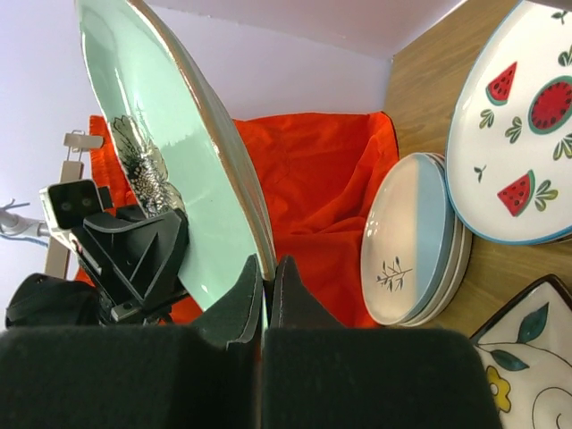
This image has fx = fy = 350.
the point at x=180, y=144 camera range (inches): 8.0
range the point at x=541, y=29 to the plate near x=161, y=151 (inches): 12.1
camera depth of the point at x=109, y=139 (inches): 20.3
estimated depth of the plate near x=161, y=151 (inches): 9.0
nearer the camera, the point at x=267, y=150 or the point at x=541, y=29: point at x=541, y=29
nearer of the point at x=468, y=42 and the point at x=529, y=57: point at x=529, y=57
measured distance the point at x=109, y=139 to the point at x=18, y=76 (inches): 9.6
the point at x=18, y=76 depth estimate (inches): 23.3
